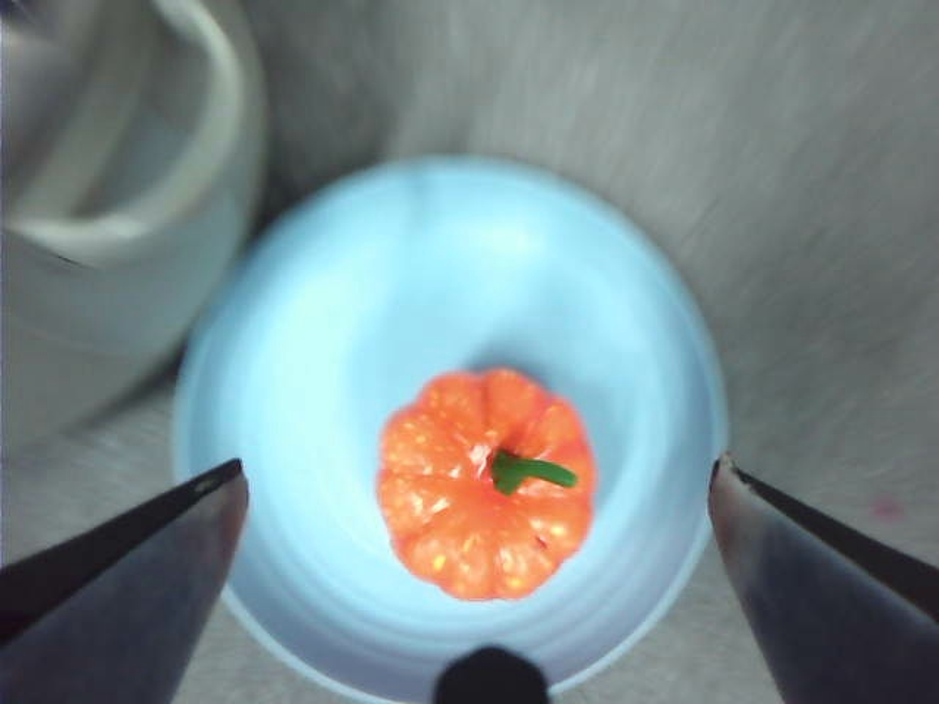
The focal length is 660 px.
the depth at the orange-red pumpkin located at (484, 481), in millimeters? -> 210
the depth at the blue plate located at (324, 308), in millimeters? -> 275
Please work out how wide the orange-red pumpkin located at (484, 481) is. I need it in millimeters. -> 70
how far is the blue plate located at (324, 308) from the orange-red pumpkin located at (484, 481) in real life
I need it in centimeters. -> 11.0
